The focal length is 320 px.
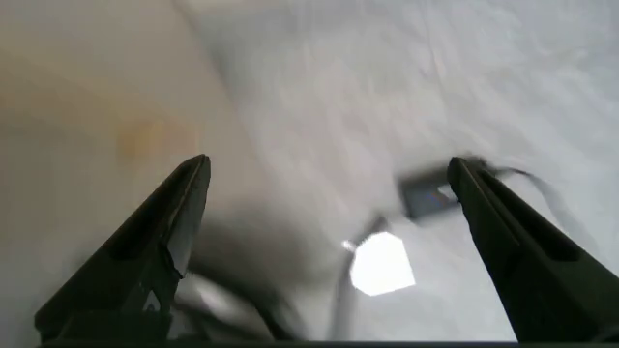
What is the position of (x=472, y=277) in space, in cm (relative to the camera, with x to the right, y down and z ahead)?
(38.3, 23.6, 73.8)

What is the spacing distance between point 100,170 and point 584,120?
45.48 inches

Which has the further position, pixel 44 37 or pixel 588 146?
pixel 588 146

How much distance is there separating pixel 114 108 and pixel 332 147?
20.90 inches

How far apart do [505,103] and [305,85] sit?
46.7cm

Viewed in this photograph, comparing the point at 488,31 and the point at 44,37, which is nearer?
the point at 44,37

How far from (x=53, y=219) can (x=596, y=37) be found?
1359mm

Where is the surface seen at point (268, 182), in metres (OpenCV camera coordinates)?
(-0.092, 0.014, 0.738)

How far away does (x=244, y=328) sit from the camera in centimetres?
55.2

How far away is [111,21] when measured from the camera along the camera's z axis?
20.14 inches

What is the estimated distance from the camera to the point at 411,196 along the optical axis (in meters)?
0.724

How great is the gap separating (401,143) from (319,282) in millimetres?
373

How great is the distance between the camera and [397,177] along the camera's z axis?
724 millimetres

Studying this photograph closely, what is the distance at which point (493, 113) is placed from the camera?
729mm

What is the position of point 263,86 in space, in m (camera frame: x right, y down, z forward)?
(-0.105, -0.212, 0.747)

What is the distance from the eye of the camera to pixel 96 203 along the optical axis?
2.496ft

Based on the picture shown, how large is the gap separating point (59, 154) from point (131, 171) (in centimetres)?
18.2

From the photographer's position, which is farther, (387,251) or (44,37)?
(387,251)

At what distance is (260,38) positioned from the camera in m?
0.754

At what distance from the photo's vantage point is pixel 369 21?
742 mm

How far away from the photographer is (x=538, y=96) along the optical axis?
0.734 m
